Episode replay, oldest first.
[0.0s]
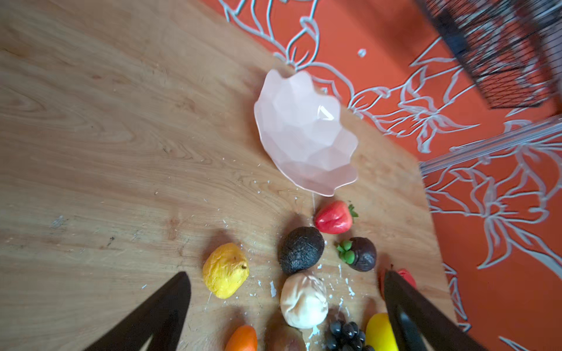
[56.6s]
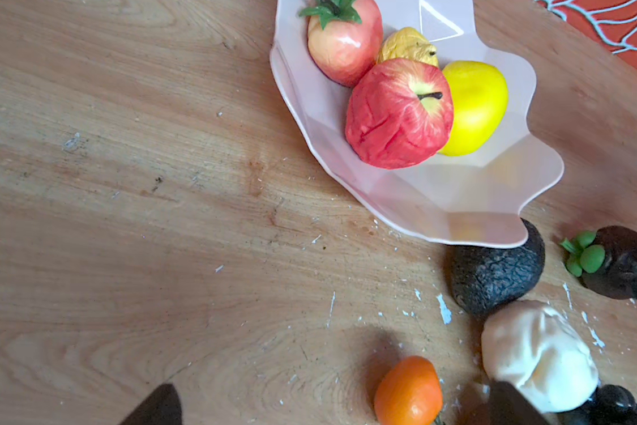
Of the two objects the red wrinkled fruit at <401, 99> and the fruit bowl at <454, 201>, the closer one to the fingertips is the red wrinkled fruit.
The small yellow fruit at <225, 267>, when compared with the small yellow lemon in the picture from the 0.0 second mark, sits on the left.
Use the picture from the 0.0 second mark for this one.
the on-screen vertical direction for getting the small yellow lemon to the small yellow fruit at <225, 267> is up
